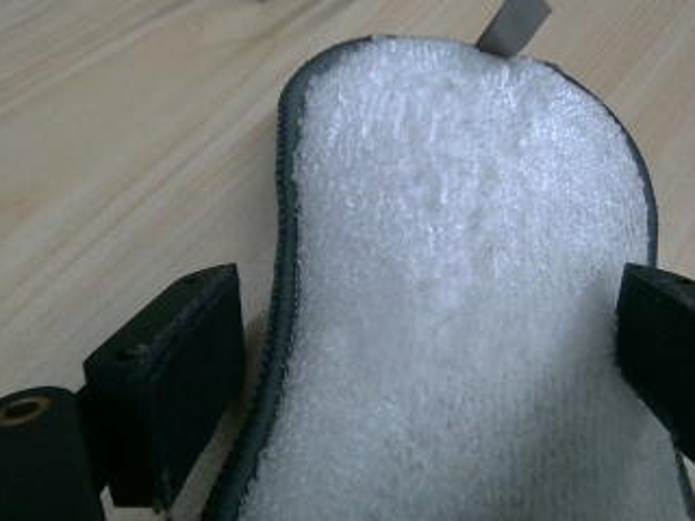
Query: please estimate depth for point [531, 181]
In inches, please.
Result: 4 inches
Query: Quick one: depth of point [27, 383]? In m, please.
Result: 0.11 meters
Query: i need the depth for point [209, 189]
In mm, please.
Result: 124 millimeters
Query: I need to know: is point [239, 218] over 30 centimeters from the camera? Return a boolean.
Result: false
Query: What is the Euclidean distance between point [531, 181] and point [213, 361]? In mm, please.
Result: 76 millimeters
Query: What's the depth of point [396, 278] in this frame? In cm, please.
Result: 9 centimeters
